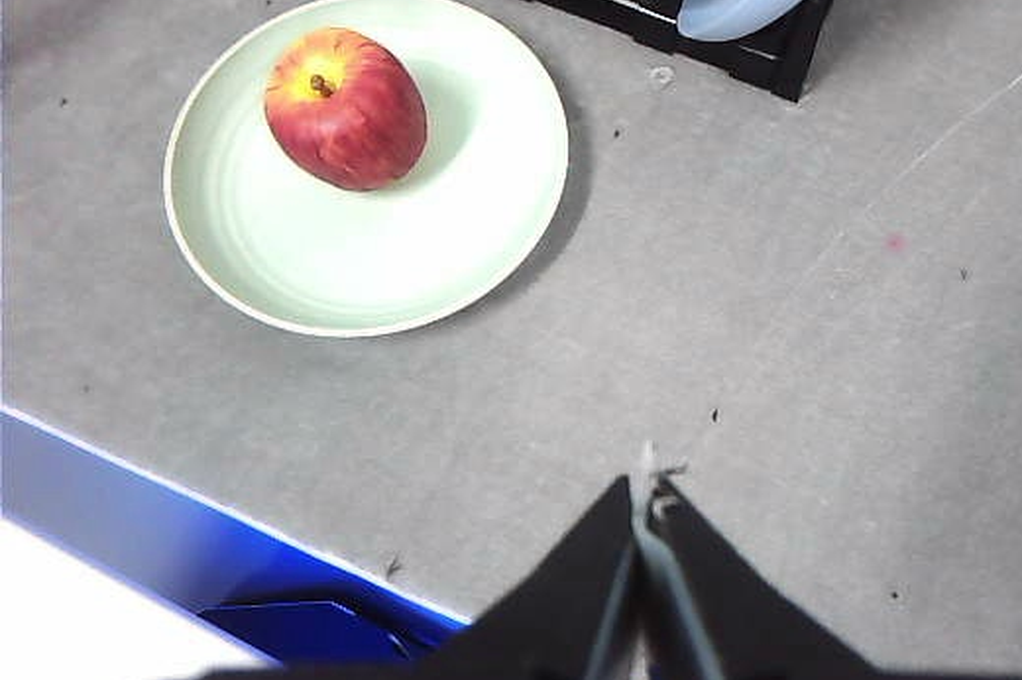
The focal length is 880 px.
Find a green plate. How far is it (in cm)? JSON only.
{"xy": [311, 256], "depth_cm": 44.5}
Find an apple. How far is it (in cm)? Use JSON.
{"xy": [346, 114], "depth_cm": 40.3}
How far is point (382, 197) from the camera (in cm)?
45.8
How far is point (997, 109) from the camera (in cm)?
48.6
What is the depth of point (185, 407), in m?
0.423
